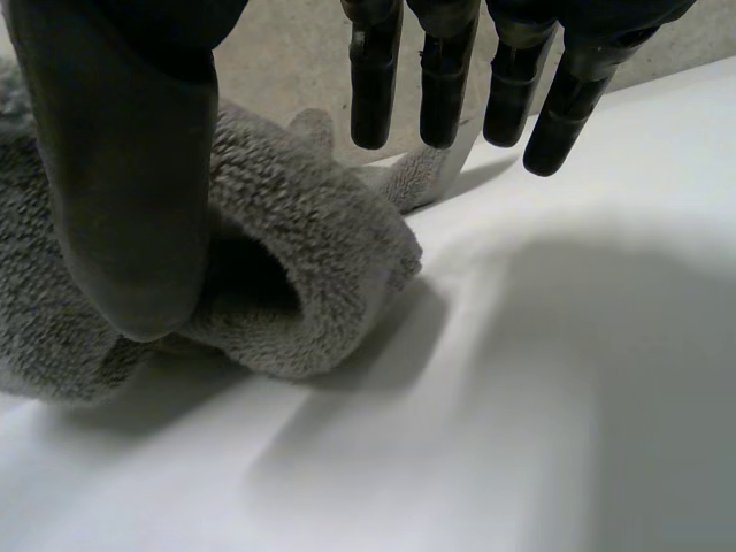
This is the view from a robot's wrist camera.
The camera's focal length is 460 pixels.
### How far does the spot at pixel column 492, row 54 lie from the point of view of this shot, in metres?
0.613 metres

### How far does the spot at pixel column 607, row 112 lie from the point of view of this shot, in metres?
0.447 metres

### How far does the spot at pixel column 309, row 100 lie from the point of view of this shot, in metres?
0.765 metres

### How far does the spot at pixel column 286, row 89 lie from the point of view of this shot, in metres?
0.774 metres

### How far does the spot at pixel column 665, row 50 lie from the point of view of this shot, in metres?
0.528 metres

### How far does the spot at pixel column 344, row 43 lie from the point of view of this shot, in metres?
0.695 metres

